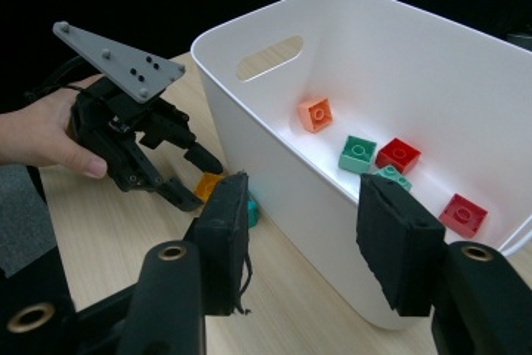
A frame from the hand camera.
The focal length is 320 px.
Which thirds line could the green square plastic brick near (358, 153) reach without crossing the centre of the frame: right or left? Right.
To set a cup down as far from the green square plastic brick near (358, 153) as possible, which side of the image should it go on, right or left? Left.
